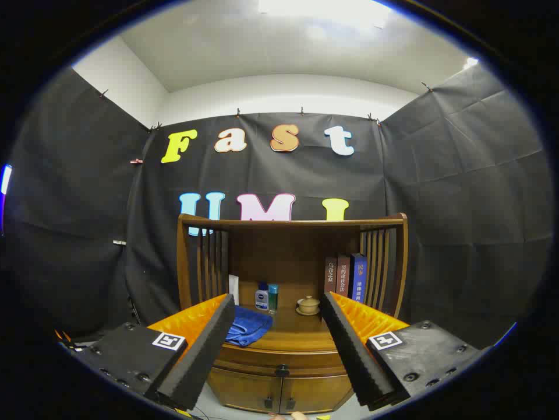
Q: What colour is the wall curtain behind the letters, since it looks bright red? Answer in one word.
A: Black
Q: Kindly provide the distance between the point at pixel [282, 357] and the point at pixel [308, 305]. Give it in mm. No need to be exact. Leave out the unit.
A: 275
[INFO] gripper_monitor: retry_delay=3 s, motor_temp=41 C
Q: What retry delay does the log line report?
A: The log line reports a retry delay of 3 s.
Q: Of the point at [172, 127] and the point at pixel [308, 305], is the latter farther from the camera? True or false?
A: false
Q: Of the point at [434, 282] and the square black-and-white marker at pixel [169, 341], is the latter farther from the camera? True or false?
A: false
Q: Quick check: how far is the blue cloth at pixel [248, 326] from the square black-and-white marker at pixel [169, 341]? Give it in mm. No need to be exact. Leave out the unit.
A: 467
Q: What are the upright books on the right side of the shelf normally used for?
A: They are normally used for reading.
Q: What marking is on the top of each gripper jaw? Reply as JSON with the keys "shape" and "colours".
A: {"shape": "square", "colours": ["black", "white"]}
